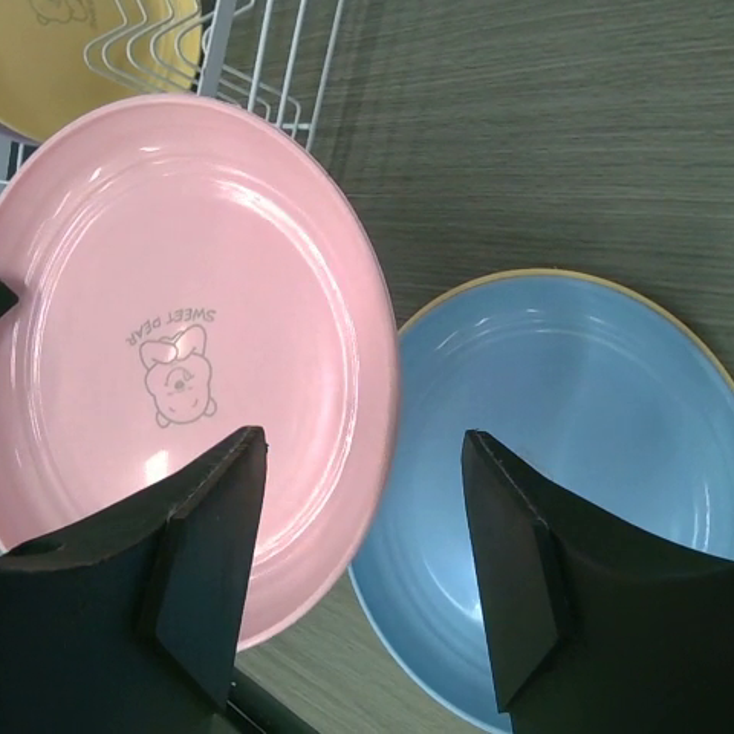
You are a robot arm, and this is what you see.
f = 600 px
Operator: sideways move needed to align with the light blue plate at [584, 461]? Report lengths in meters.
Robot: 0.098 m to the right.
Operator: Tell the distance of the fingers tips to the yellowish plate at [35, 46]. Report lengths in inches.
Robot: Around 16.2 in.
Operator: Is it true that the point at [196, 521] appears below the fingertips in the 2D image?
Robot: Yes.
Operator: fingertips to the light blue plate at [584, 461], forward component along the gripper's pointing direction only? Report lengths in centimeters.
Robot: Around 5.8 cm.
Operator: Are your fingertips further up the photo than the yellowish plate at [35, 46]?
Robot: No.
